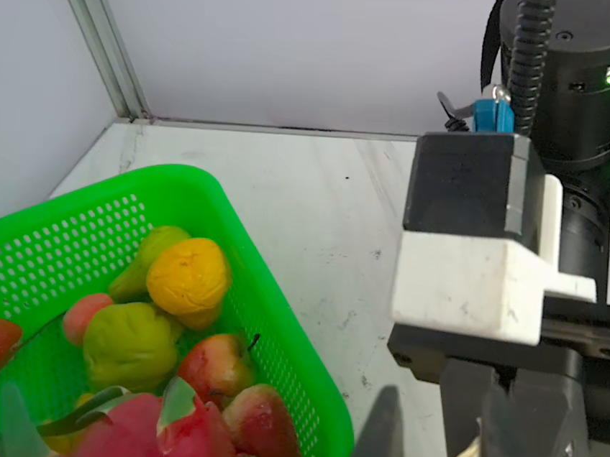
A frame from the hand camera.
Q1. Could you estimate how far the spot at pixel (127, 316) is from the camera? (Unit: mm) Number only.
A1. 471

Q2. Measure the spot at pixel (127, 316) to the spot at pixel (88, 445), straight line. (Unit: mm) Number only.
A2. 127

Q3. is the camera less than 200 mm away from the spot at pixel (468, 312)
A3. yep

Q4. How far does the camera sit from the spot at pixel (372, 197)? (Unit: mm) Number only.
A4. 626

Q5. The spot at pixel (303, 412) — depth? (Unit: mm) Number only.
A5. 402

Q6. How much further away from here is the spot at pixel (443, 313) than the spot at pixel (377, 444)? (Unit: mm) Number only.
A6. 30

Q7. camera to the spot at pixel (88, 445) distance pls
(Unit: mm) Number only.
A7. 356

